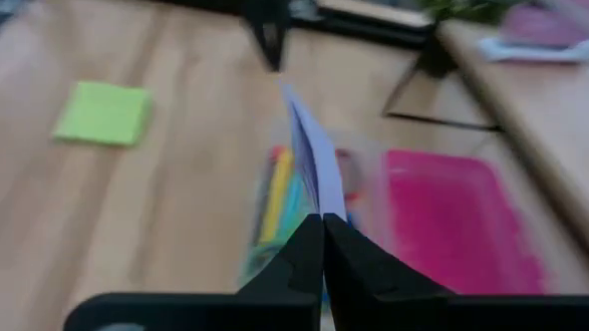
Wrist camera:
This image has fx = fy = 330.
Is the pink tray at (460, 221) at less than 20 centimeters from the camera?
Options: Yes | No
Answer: No
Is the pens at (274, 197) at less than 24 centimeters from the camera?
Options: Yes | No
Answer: No
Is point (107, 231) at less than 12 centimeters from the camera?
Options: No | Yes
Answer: No
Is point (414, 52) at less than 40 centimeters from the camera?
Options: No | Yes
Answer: No
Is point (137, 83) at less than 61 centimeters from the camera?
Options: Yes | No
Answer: Yes
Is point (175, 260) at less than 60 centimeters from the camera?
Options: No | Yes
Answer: Yes
